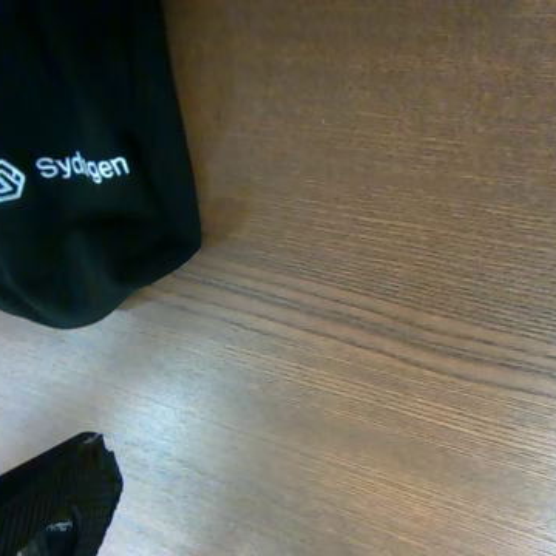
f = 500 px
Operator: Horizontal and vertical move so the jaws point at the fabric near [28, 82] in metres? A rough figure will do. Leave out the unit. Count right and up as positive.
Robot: -0.16, +0.06
